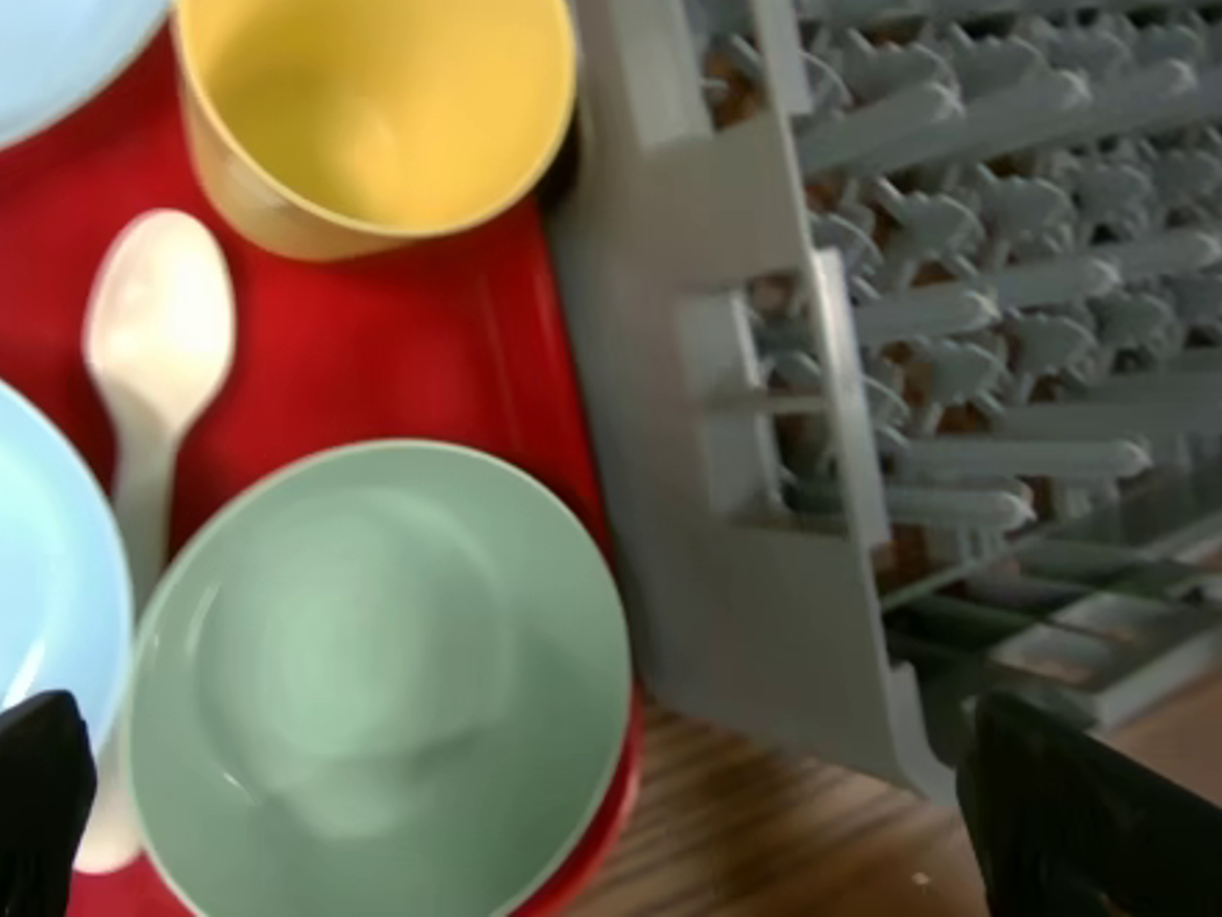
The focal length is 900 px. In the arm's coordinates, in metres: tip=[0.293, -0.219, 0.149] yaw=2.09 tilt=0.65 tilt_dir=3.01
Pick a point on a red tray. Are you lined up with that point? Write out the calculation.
Red tray: at (405, 344)
Spot straight below the gripper: (282, 575)
Gap right in the image ≈ 0.033 m
Gap up in the image ≈ 0.063 m
Image right, in the arm's axes = (cos(yaw), sin(yaw)) = (cos(2.09), sin(2.09)) = (-0.496, 0.868)
Image up, in the arm's axes = (-sin(yaw), cos(yaw)) = (-0.868, -0.496)
Move = gap right * image right + gap up * image up = 0.033 * (-0.496, 0.868) + 0.063 * (-0.868, -0.496) = (-0.071, -0.003) m
Target = tip + move = (0.293, -0.219) + (-0.071, -0.003) = (0.222, -0.222) m
Length of the move = sqrt((-0.071)^2 + (-0.003)^2) = 0.071 m
Lined up (within 0.02 m)? 0.071 >= 0.02, so no
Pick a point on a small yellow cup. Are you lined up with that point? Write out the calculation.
Small yellow cup: at (375, 34)
Spot straight below the gripper: (282, 575)
Gap right in the image ≈ 0.014 m
Gap up in the image ≈ 0.134 m
Image right, in the arm's axes = (cos(yaw), sin(yaw)) = (cos(2.09), sin(2.09)) = (-0.496, 0.868)
Image up, in the arm's axes = (-sin(yaw), cos(yaw)) = (-0.868, -0.496)
Move = gap right * image right + gap up * image up = 0.014 * (-0.496, 0.868) + 0.134 * (-0.868, -0.496) = (-0.123, -0.054) m
Target = tip + move = (0.293, -0.219) + (-0.123, -0.054) = (0.170, -0.273) m
Length of the move = sqrt((-0.123)^2 + (-0.054)^2) = 0.134 m
Lined up (within 0.02 m)? 0.134 >= 0.02, so no
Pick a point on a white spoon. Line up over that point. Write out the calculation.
White spoon: at (159, 333)
Spot straight below the gripper: (282, 575)
Gap right in the image ≈ -0.032 m
Gap up in the image ≈ 0.061 m
Image right, in the arm's axes = (cos(yaw), sin(yaw)) = (cos(2.09), sin(2.09)) = (-0.496, 0.868)
Image up, in the arm's axes = (-sin(yaw), cos(yaw)) = (-0.868, -0.496)
Move = gap right * image right + gap up * image up = -0.032 * (-0.496, 0.868) + 0.061 * (-0.868, -0.496) = (-0.037, -0.058) m
Target = tip + move = (0.293, -0.219) + (-0.037, -0.058) = (0.256, -0.277) m
Length of the move = sqrt((-0.037)^2 + (-0.058)^2) = 0.069 m
Lined up to begin with (within 0.02 m)? 0.069 >= 0.02, so no
